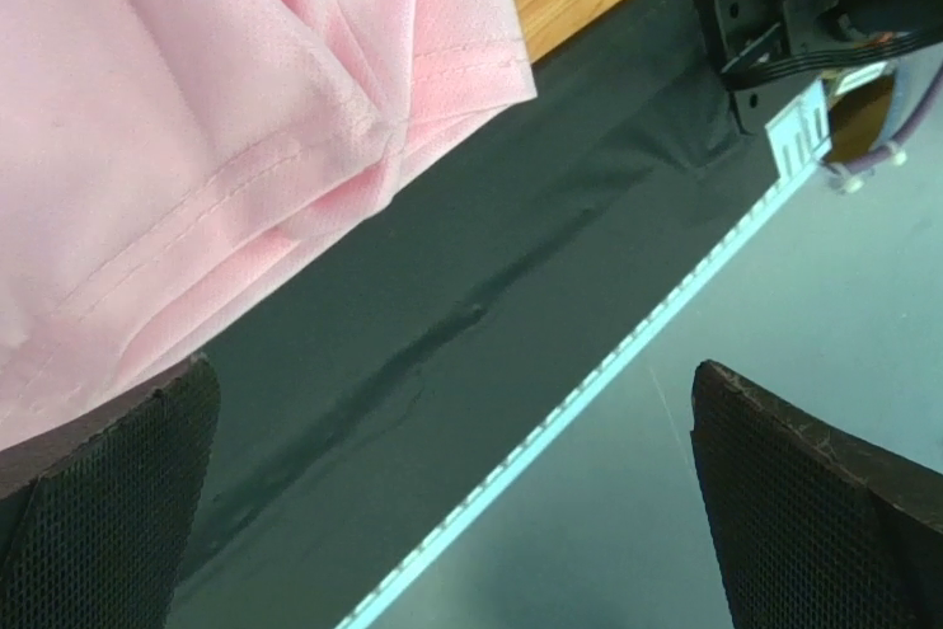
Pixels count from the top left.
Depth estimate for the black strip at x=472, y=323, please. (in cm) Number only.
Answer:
28.2
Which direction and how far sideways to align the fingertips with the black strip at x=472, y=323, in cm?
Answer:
right 0.5
